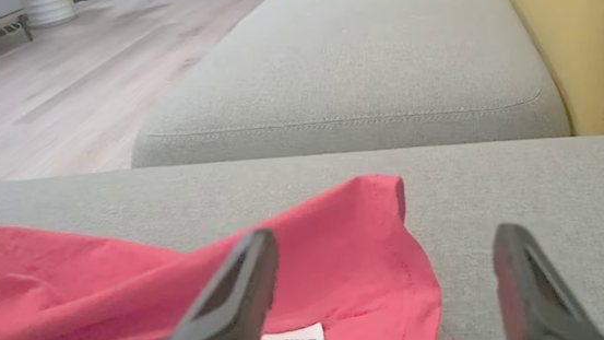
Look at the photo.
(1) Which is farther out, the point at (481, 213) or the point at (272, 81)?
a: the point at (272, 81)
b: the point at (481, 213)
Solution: a
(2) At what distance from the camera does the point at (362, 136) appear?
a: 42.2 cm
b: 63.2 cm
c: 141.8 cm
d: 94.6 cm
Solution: b
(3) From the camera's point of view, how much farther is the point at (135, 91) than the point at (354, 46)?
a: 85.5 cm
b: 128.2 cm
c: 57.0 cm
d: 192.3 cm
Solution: b
